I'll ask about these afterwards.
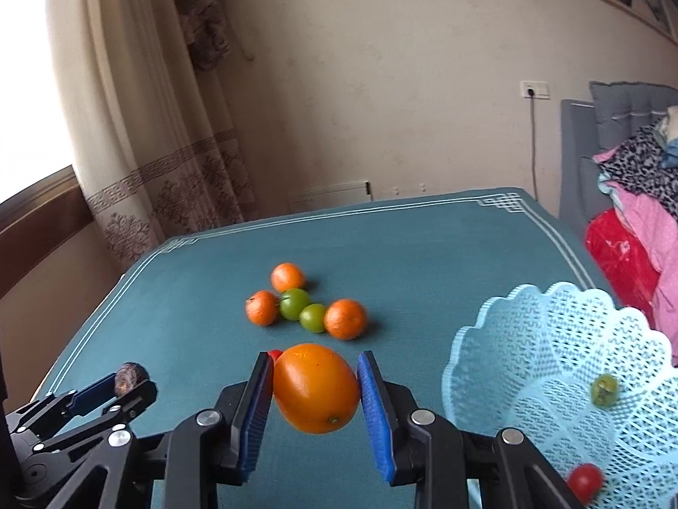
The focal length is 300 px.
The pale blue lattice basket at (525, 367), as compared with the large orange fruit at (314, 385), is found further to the right in the image.
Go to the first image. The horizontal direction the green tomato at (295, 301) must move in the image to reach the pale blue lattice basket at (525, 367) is right.
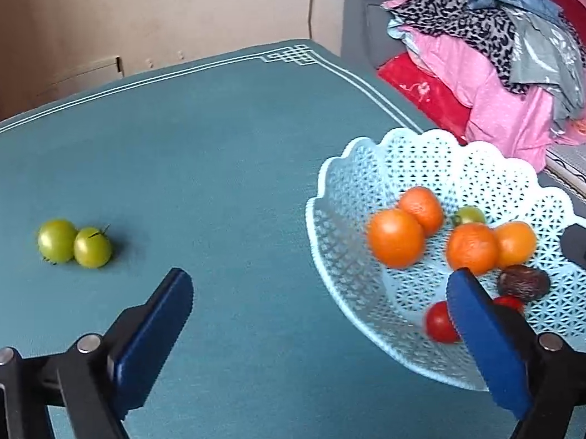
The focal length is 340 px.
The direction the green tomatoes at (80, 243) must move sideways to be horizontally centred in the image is right.
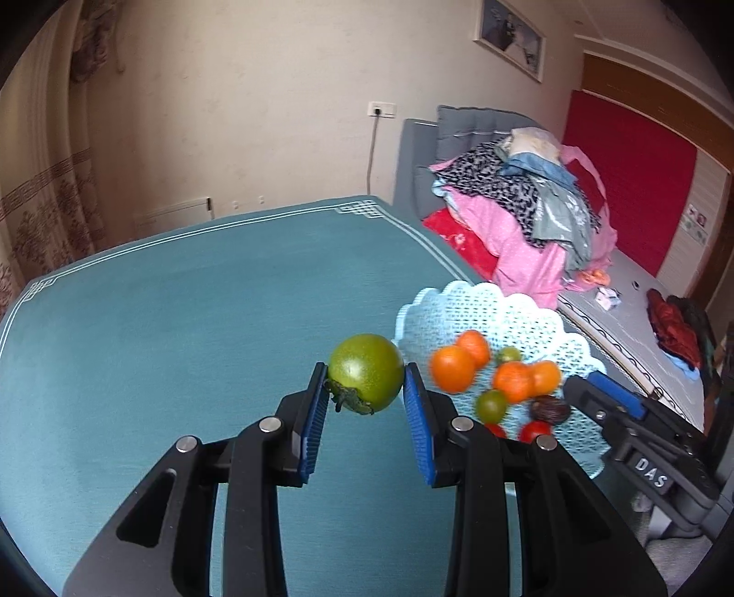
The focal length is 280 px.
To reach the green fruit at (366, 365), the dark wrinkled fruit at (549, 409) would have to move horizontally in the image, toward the left.
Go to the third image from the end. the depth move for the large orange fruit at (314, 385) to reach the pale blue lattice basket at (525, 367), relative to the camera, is farther
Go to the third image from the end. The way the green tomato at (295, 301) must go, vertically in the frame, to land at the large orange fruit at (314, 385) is down.
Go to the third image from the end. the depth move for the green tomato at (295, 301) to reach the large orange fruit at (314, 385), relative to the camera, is closer
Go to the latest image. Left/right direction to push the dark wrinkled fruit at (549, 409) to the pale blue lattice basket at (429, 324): left.
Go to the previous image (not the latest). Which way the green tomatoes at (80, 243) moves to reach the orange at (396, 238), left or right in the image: right.
